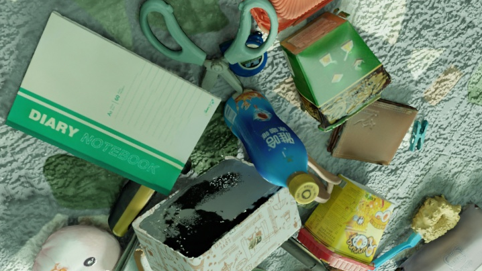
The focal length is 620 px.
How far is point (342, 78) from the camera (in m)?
0.745
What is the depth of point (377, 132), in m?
0.911
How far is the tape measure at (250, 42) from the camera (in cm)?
78.4
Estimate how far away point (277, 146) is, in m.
0.723
